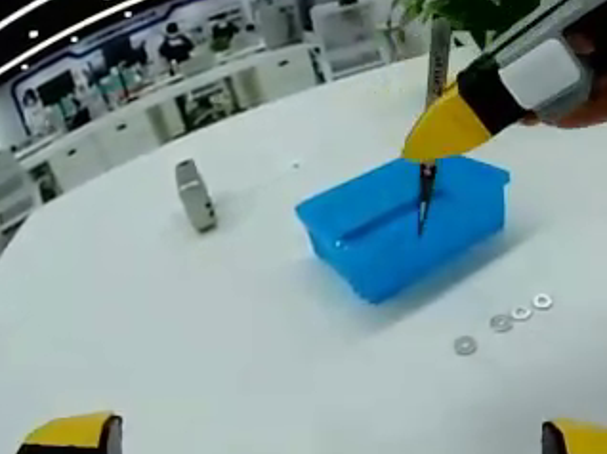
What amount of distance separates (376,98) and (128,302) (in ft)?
2.191

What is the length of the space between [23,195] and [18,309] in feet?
8.033

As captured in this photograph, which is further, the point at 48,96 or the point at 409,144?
the point at 48,96

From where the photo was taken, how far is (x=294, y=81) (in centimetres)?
269.1

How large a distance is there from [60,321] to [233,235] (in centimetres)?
25.4

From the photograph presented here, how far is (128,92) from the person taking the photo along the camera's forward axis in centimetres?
486.4

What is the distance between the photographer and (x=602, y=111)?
150mm

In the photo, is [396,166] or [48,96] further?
[48,96]

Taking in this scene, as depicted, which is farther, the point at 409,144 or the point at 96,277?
the point at 96,277

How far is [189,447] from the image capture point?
241 millimetres

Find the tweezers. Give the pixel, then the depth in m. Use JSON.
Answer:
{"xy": [426, 191], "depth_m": 0.207}

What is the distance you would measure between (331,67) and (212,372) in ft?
9.164

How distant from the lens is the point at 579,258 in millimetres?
275

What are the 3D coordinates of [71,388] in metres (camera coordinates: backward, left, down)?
(-0.321, 0.227, 0.154)

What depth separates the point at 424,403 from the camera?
223mm

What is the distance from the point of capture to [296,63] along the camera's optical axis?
2.658 m

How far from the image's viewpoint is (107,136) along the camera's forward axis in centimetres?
243.2

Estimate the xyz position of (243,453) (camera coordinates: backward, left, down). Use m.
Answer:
(-0.228, 0.041, 0.145)
